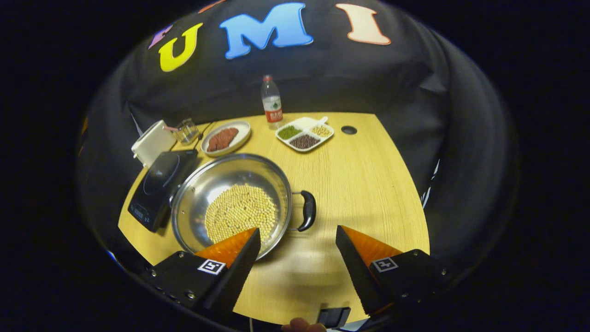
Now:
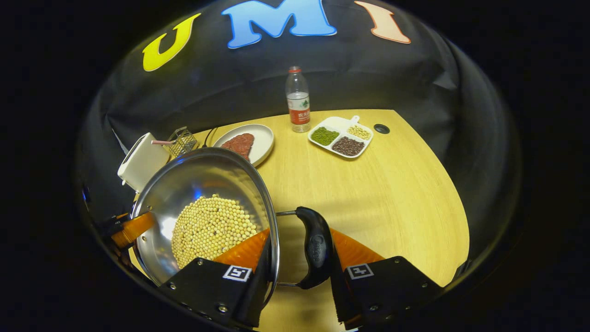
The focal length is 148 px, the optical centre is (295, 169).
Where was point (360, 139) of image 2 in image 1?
[318, 137]
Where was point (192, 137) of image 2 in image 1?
[195, 128]
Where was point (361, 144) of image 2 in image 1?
[317, 140]
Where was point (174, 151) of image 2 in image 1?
[179, 136]
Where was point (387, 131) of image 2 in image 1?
[354, 132]
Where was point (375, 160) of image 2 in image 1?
[326, 155]
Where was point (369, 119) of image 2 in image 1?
[341, 121]
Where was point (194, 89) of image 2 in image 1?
[199, 89]
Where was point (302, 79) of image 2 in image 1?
[273, 84]
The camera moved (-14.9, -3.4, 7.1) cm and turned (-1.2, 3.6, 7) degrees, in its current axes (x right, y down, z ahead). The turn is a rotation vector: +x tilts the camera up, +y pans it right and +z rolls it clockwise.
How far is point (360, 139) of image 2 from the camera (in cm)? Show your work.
In image 1: (318, 137)
Lens distortion: too large to triangulate
Depth by eye ≈ 36.6 cm
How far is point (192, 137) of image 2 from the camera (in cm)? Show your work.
In image 1: (195, 128)
Lens distortion: too large to triangulate
Depth by eye ≈ 47.3 cm
